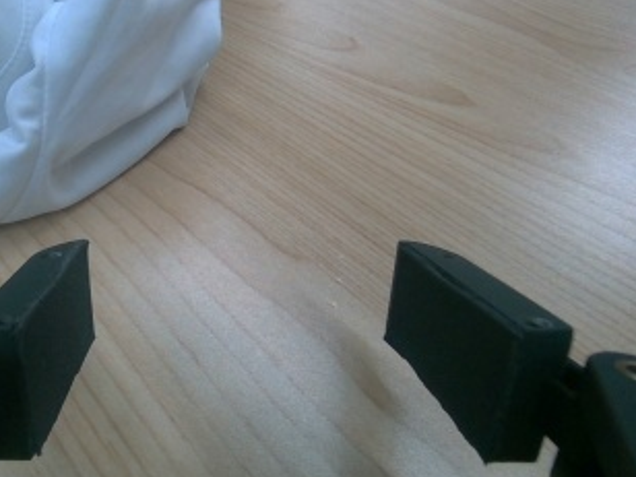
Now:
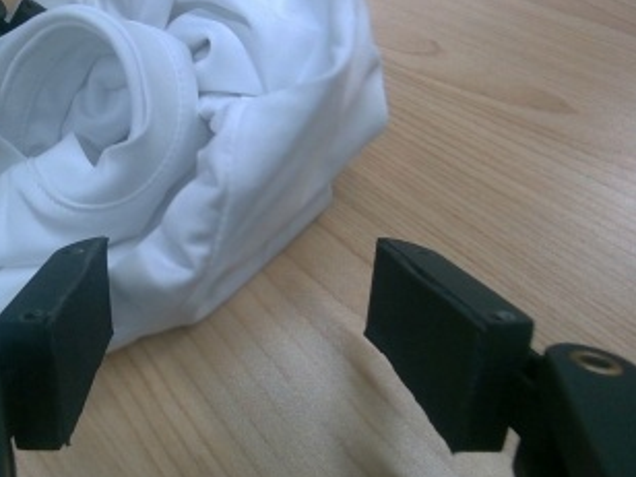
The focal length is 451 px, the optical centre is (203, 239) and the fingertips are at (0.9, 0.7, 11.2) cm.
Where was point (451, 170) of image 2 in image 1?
[361, 159]
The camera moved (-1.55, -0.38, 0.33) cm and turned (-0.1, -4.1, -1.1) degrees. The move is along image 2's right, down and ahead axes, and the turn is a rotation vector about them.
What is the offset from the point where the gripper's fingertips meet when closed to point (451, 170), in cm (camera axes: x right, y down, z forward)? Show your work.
Match in image 1: (361, 159)
Lens distortion: small
With the camera's turn undone = (361, 159) rotated by (0.1, 4.1, 1.1) degrees = (400, 159)
Parallax in x = 400 - 451 = -51 px
Pixels from centre = 400 - 203 = 197 px
Depth = (focal length * move right - pixels from centre * move ahead) / parallax = (451 * (-1.55) - 197 * 0.33) / (-51) = (-699.05 - 65.01) / (-51) = -764.06 / (-51) = 15.0 cm
Right of the camera = (x - centre x) * depth / focal length = (451 - 203) * 15.0 / 451 = 8.2 cm
Down from the camera = (y - centre y) * depth / focal length = (170 - 239) * 15.0 / 451 = -2.3 cm
Offset = (right, down, depth) - fingertips = (8.2, -2.3, 15.0) - (0.9, 0.7, 11.2) = (7.3, -3.0, 3.8) cm
Between the fingers? no
